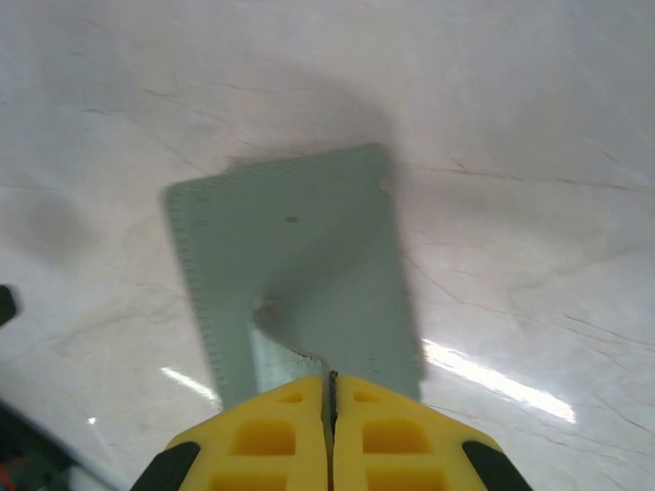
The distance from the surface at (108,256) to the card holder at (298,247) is 151 mm.
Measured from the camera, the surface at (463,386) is 166 mm away.
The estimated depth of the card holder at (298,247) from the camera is 127 mm.
